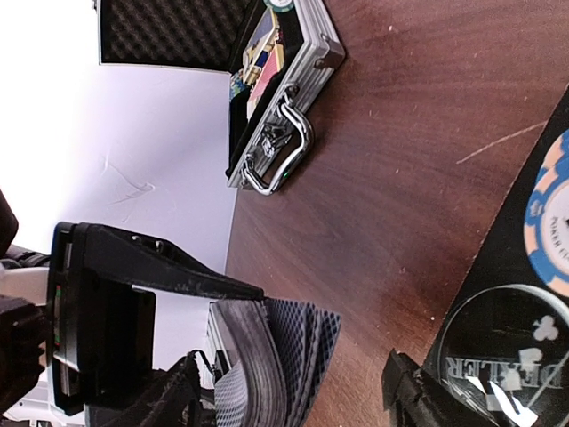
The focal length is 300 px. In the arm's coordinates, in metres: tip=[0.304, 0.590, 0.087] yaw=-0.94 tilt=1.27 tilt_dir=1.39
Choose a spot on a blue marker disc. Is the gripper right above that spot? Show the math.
Blue marker disc: pixel (546, 227)
Where the gripper would land: (423, 350)
Offset right in the image ≈ 0.068 m
Offset up in the image ≈ 0.036 m
Image right, in the arm's axes = (cos(yaw), sin(yaw)) = (cos(-0.94), sin(-0.94)) = (0.590, -0.808)
Image up, in the arm's axes = (-sin(yaw), cos(yaw)) = (0.808, 0.590)
Move = offset right × image right + offset up × image up = 0.068 × (0.590, -0.808) + 0.036 × (0.808, 0.590) = (0.069, -0.034) m
Target = tip + move = (0.304, 0.590) + (0.069, -0.034) = (0.373, 0.556) m
Length of the move = √(0.069² + (-0.034)²) = 0.077 m
Lined up (within 0.02 m)? 0.077 ≥ 0.02, so no
